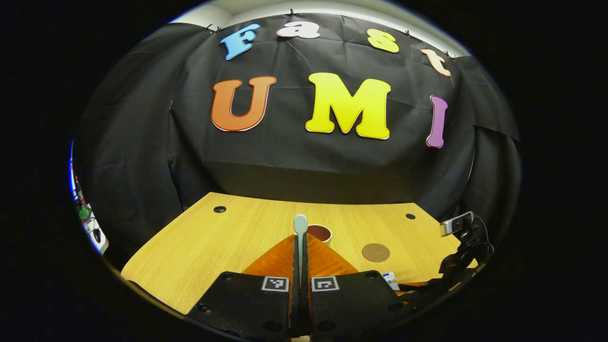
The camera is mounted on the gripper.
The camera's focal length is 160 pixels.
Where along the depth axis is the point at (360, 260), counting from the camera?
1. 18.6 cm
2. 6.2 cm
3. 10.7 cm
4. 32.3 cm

4

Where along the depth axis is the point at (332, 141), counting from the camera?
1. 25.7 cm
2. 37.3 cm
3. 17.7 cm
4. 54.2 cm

4

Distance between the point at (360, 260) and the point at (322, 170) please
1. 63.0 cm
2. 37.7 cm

2

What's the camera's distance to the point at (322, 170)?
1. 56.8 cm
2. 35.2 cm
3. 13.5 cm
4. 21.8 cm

1

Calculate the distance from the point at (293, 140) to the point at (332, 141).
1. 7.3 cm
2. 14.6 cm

2

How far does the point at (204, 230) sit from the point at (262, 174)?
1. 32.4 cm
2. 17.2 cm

1

